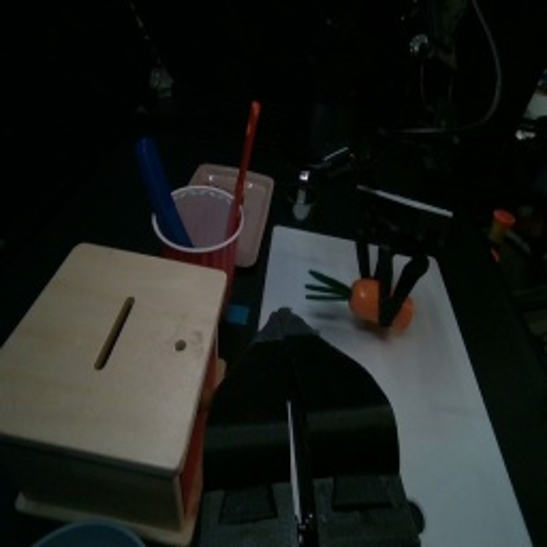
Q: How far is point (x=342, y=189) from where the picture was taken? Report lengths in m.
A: About 0.609 metres
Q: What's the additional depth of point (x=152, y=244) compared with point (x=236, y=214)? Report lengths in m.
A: About 0.097 metres
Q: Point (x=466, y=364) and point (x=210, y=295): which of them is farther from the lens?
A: Point (x=466, y=364)
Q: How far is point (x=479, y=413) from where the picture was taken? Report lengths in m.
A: About 0.355 metres
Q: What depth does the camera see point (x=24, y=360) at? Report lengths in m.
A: About 0.227 metres
